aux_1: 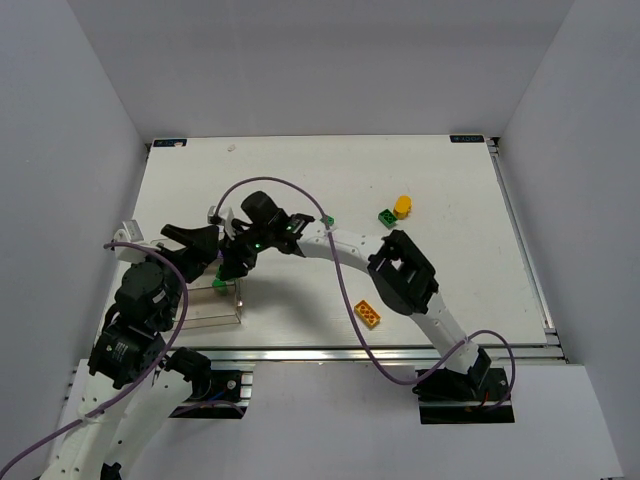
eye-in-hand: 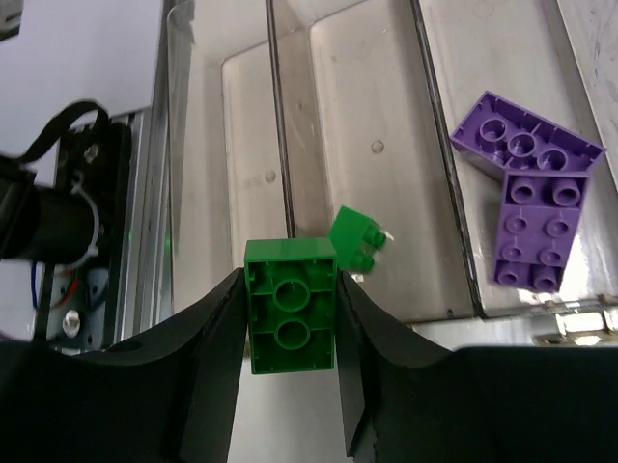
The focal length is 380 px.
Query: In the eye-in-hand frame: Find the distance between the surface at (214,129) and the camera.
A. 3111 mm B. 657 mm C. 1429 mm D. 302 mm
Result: D. 302 mm
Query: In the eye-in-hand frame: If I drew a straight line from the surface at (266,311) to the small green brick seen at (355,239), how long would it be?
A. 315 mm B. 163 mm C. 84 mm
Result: C. 84 mm
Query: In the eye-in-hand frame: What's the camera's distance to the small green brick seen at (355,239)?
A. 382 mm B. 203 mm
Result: B. 203 mm
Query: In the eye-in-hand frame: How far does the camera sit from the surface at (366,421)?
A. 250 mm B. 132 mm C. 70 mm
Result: C. 70 mm
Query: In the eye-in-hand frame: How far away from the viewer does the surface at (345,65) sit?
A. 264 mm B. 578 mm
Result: A. 264 mm
